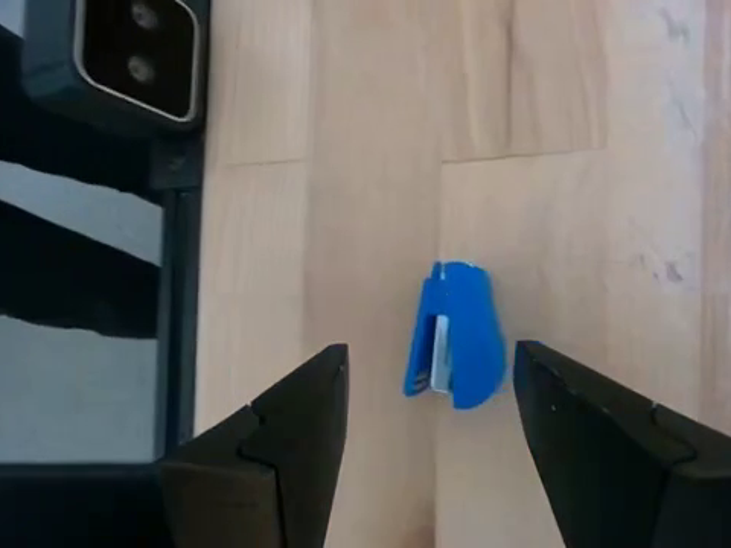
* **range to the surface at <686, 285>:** 0.12 m.
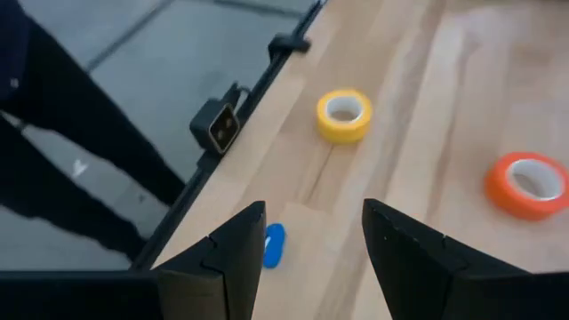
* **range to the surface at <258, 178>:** 0.32 m.
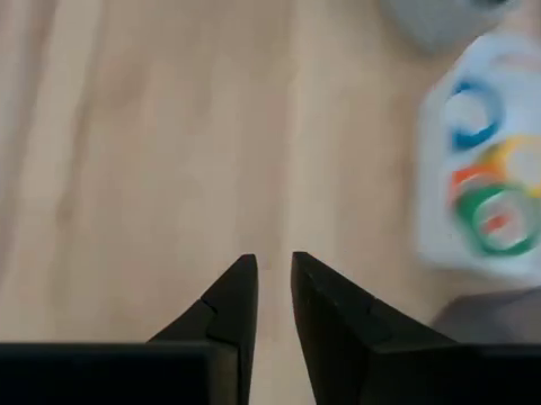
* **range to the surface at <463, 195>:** 0.33 m.
